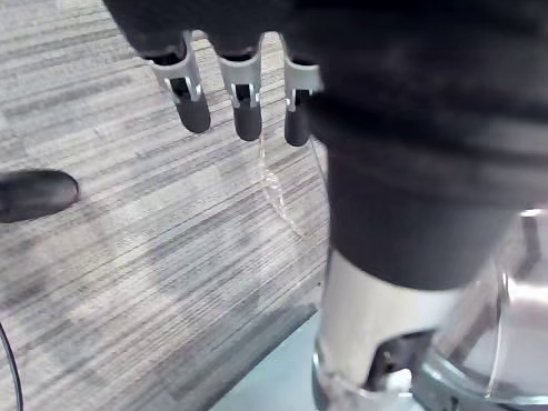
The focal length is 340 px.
In this image, the depth of the point at 243,392 is roughly 628 millimetres.
Looking through the camera, the point at 284,196 is about 685 millimetres away.
From where the picture was taken, the point at 3,26 is about 448 millimetres away.
From where the picture was taken, the point at 461,128 is about 49 millimetres away.
The point at 180,278 lies at roughly 577 millimetres from the camera.
The distance of the point at 284,196 from the point at 461,128 is about 635 millimetres.
From the lens, the point at 242,146 is about 631 millimetres away.
From where the picture was taken, the point at 245,172 is about 636 millimetres away.
